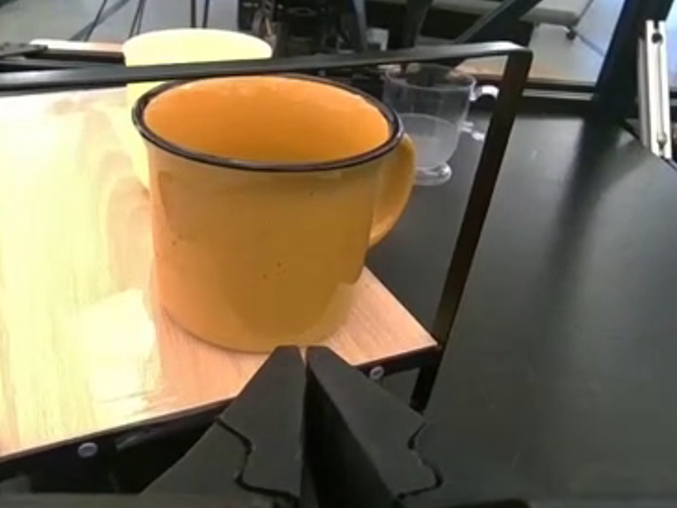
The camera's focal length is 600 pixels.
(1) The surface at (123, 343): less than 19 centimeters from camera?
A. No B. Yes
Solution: A.
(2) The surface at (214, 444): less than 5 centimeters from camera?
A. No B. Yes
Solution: A.
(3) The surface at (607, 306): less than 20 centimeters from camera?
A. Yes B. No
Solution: B.
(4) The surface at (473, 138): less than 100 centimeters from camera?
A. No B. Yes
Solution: B.
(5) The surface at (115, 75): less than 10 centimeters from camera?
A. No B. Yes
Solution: A.
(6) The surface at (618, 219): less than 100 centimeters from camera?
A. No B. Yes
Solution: B.
